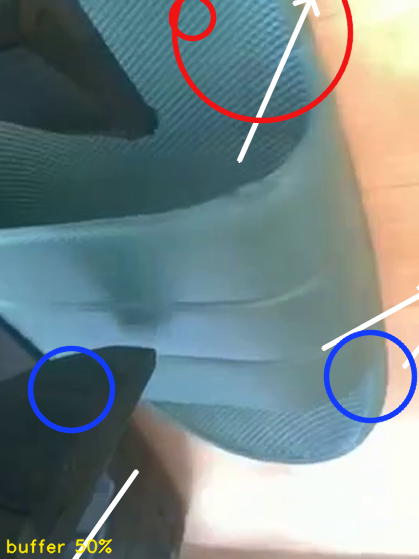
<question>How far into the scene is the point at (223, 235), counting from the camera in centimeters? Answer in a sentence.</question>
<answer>In camera coordinates, the point at (223, 235) has a depth of 9.3 centimeters.</answer>
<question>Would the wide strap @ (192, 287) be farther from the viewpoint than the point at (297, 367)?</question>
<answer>no</answer>
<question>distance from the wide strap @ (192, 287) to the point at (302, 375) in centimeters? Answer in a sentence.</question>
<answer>The segment joining the wide strap @ (192, 287) and the point at (302, 375) has a length of 4.5 centimeters.</answer>
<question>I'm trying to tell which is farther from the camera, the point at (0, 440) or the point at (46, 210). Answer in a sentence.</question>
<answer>Between the point at (46, 210) and the point at (0, 440), the one that lies farther from the camera is the point at (46, 210).</answer>
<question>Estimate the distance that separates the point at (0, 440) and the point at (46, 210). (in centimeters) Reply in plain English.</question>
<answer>Straight-line distance, the point at (0, 440) to the point at (46, 210): 7.8 centimeters.</answer>
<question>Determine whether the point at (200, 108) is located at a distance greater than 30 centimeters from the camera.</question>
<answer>no</answer>
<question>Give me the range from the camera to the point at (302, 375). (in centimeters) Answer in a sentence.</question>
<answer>Along the camera's viewing axis, the point at (302, 375) is 13.5 centimeters out.</answer>
